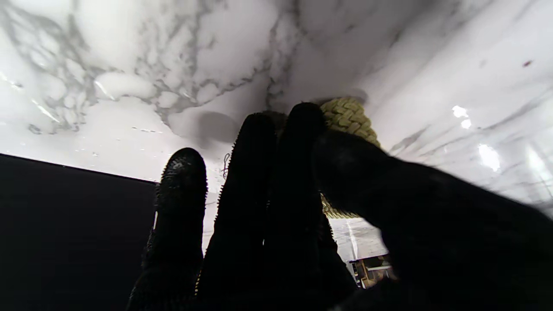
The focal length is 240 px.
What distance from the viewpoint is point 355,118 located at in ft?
0.342

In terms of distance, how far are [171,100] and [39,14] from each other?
0.154 feet

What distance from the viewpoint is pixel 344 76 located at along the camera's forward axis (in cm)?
10.2

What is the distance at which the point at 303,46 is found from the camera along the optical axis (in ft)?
0.287

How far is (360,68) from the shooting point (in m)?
0.099

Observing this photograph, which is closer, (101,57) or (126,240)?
(101,57)

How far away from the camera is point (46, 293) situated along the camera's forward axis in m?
0.115

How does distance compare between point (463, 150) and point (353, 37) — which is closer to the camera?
point (353, 37)

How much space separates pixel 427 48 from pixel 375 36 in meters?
0.025

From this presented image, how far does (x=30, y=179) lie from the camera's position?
127 mm

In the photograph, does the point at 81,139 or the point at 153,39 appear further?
the point at 81,139

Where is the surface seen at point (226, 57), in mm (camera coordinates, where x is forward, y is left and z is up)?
(88, 17, 38)

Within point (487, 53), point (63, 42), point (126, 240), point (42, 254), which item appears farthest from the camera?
point (126, 240)

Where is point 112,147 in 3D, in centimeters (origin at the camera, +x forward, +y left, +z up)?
(13.1, 8.8, 0.6)

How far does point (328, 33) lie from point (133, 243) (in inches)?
6.27

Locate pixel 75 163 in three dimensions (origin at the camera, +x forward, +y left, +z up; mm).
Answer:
(139, 116, -3)

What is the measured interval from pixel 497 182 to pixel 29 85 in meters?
0.383

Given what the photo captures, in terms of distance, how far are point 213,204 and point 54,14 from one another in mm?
178

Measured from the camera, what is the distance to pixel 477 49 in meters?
0.096

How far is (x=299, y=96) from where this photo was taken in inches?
4.27

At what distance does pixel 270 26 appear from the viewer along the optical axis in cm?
8.0

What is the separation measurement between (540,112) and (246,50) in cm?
18.4

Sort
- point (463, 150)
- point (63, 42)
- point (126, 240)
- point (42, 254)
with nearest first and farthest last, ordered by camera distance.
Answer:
point (63, 42) < point (42, 254) < point (126, 240) < point (463, 150)
